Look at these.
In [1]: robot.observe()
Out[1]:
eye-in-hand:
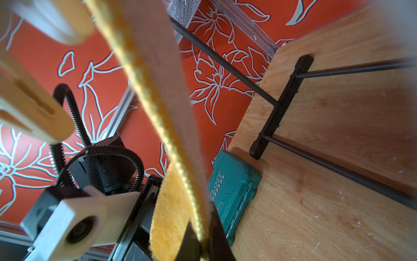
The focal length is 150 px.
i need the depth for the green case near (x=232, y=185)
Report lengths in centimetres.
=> 38.9 centimetres
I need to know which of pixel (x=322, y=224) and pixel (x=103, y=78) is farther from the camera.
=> pixel (x=103, y=78)
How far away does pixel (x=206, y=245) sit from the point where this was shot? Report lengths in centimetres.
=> 6.6 centimetres
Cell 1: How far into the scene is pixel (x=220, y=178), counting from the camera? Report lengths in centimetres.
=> 45.3 centimetres
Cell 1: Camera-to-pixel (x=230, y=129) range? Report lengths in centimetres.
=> 67.3 centimetres
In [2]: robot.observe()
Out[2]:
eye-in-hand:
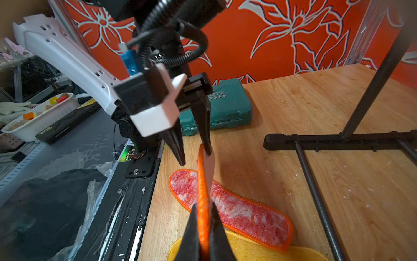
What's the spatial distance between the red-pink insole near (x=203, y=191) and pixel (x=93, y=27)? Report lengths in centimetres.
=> 67.9 centimetres
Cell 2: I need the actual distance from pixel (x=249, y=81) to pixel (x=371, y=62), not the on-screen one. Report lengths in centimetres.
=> 43.0 centimetres
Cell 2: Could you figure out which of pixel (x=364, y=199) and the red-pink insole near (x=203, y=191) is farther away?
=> pixel (x=364, y=199)
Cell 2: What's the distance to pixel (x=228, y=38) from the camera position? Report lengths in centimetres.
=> 54.3 centimetres
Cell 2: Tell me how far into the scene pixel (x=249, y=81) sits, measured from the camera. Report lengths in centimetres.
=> 64.7 centimetres
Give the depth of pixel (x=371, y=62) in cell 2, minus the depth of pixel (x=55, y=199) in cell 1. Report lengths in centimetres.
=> 42.9 centimetres
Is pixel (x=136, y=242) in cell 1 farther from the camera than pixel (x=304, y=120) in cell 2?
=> no
